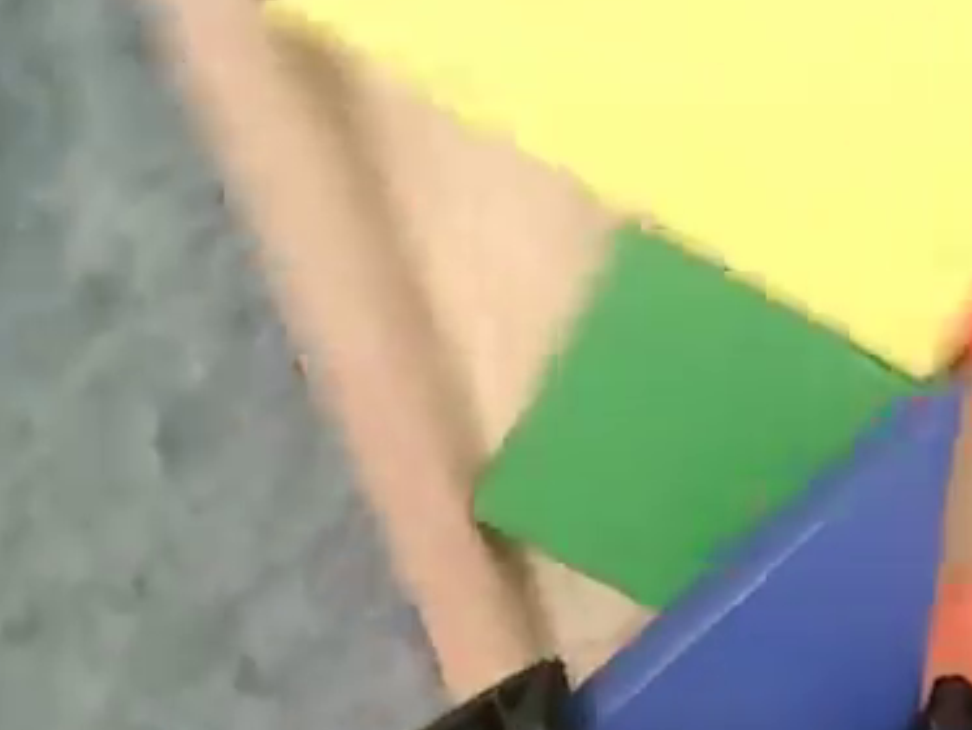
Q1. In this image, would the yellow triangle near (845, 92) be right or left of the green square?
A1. right

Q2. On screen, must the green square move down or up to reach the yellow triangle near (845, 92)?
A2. up

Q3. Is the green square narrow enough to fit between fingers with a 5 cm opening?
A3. yes

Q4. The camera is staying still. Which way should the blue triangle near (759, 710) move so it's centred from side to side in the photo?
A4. left

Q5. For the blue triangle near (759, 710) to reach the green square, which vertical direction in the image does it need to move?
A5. up

